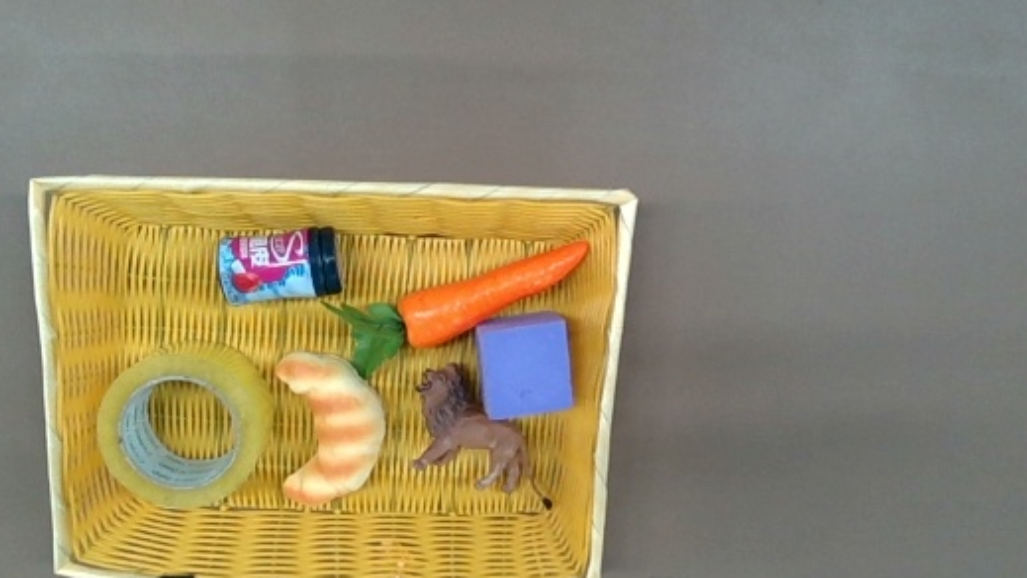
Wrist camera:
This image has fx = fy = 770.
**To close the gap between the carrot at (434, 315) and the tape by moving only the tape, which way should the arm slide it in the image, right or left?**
right

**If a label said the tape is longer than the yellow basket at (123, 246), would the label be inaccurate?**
yes

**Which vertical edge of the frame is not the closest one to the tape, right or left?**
right

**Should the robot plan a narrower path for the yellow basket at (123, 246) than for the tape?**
no

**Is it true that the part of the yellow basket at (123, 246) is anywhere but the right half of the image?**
yes

